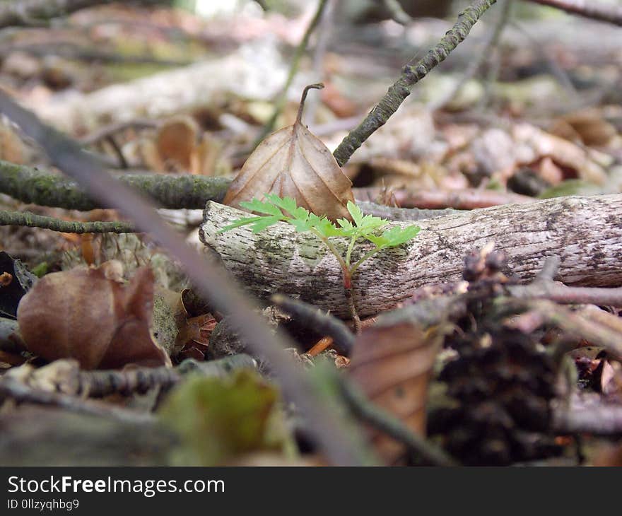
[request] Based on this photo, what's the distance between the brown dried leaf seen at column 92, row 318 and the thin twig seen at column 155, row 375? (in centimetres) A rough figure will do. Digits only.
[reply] 3
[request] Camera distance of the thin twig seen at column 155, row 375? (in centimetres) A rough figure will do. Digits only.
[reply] 24
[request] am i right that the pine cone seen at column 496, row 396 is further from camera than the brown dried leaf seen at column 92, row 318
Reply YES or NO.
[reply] NO
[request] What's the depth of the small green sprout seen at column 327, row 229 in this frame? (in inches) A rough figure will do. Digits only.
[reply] 11
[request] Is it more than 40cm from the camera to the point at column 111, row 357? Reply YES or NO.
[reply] NO
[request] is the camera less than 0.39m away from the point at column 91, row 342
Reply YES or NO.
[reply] YES
